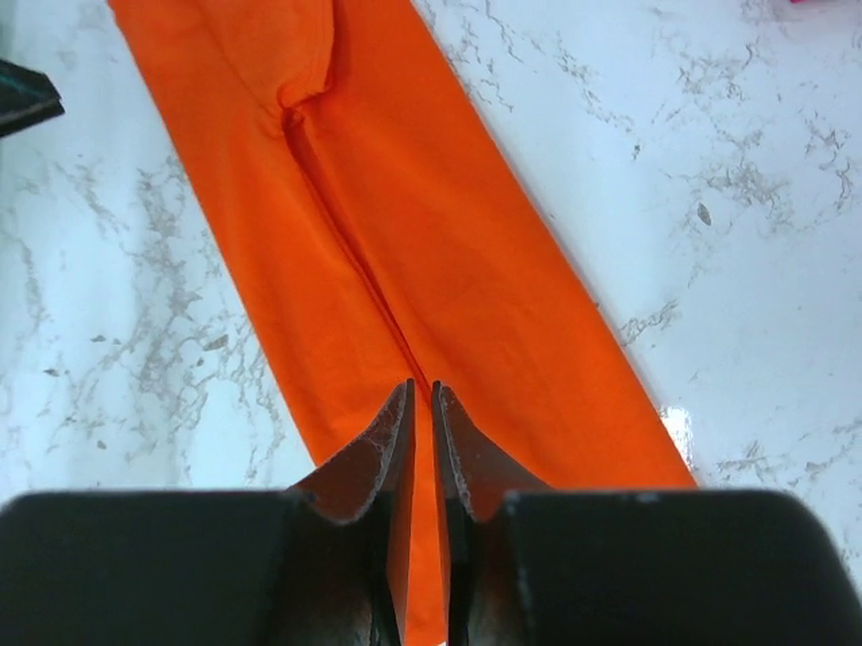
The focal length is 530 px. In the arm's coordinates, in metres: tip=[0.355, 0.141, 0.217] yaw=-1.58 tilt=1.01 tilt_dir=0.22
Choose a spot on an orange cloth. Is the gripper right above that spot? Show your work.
Orange cloth: at (391, 255)
Spot straight below the gripper: (421, 397)
Error right in the picture ≈ -0.089 m
Error up in the picture ≈ 0.090 m
Picture right, in the arm's axes = (cos(yaw), sin(yaw)) = (cos(-1.58), sin(-1.58)) = (-0.009, -1.000)
Picture up, in the arm's axes = (-sin(yaw), cos(yaw)) = (1.000, -0.009)
Move = error right × picture right + error up × picture up = -0.089 × (-0.009, -1.000) + 0.090 × (1.000, -0.009) = (0.091, 0.088) m
Target = tip + move = (0.355, 0.141) + (0.091, 0.088) = (0.446, 0.229) m
Distance to move = √(0.091² + 0.088²) = 0.127 m
Lined up (within 0.02 m)? 0.127 ≥ 0.02, so no
